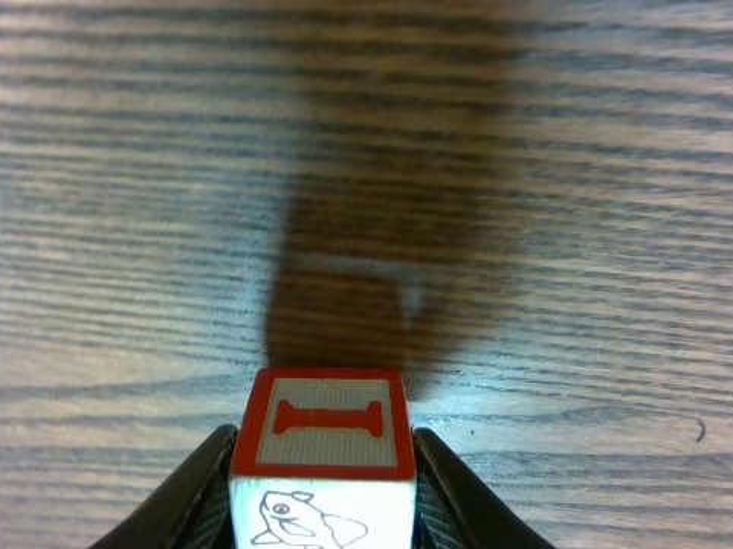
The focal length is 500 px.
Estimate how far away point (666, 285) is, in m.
0.085
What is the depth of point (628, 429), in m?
0.101
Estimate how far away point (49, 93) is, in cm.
8.4
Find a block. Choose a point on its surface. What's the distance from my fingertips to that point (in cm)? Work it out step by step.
Where the fingertips would meet: at (323, 454), depth ~ 9.5 cm
Block: at (322, 470), depth ~ 8.0 cm
Ahead = object depth - fingertip depth = 8.0 - 9.5 = -1.5 cm
Right of the fingertips ~ 0.0 cm
Down from the fingertips ~ -0.3 cm
Distance = sqrt(ahead**2 + right**2 + down**2) = sqrt((-1.5)**2 + 0.0**2 + (-0.3)**2) = 1.5 cm
